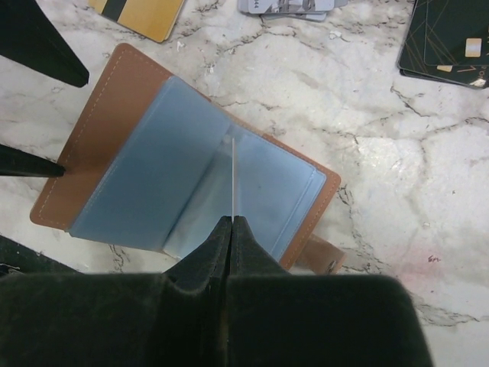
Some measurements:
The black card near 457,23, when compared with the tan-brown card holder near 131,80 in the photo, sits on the right.
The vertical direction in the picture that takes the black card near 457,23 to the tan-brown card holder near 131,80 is down.
